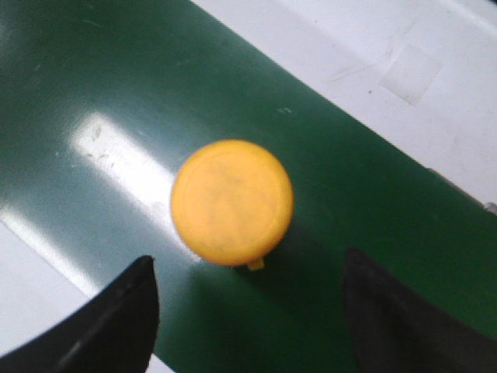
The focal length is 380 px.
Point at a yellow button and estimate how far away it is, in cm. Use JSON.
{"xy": [231, 197], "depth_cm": 12.0}
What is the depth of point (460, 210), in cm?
18.8
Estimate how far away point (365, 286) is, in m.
0.095
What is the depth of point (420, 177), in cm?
19.2
